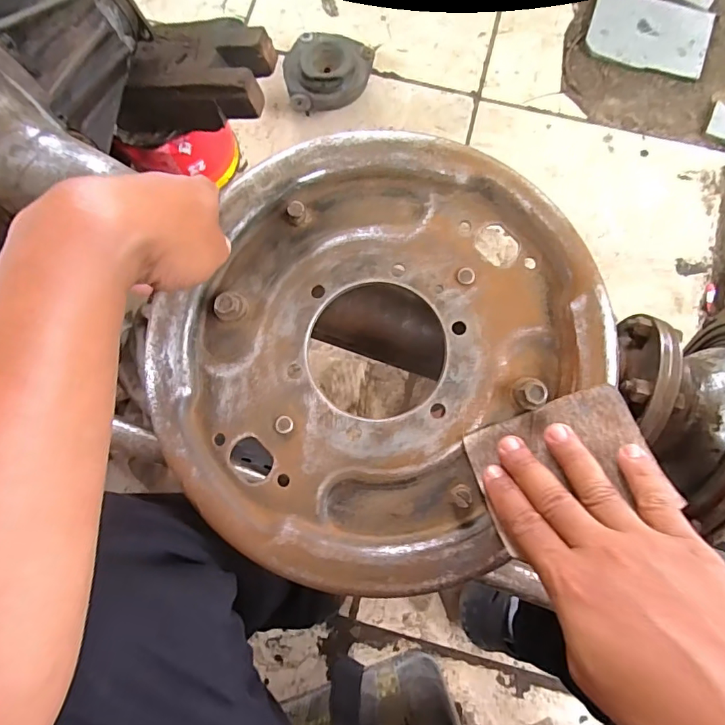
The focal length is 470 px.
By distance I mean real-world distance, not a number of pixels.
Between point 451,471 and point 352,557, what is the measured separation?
0.083 meters

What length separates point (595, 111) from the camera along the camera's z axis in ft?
2.467

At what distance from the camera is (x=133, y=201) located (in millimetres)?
200

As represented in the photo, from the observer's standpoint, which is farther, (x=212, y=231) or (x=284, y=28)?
(x=284, y=28)

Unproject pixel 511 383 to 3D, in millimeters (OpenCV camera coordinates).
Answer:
(99, 14, 315)

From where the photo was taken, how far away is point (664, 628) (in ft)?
0.650

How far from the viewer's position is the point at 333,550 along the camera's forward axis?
29.3 cm

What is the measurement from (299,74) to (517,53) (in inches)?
14.01

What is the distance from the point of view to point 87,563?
18.4 centimetres

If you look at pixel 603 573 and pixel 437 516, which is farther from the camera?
pixel 437 516

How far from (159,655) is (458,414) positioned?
0.210 metres

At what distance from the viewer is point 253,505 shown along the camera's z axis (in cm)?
30.7

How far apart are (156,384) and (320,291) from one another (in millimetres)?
124

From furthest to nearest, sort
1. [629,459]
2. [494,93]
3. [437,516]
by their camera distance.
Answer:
[494,93] > [437,516] > [629,459]

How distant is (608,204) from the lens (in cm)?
73.5

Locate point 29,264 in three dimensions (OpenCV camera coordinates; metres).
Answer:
(-0.132, -0.039, 0.188)

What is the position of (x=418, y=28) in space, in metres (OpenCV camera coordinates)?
(0.093, -0.547, 0.779)

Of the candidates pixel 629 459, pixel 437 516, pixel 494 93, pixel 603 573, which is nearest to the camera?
pixel 603 573

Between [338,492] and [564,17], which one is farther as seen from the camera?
[564,17]

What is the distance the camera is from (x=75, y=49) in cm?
44.9

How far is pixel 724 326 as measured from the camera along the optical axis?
1.244 ft

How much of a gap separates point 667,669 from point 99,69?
0.635m

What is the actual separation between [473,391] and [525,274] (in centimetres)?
8.7
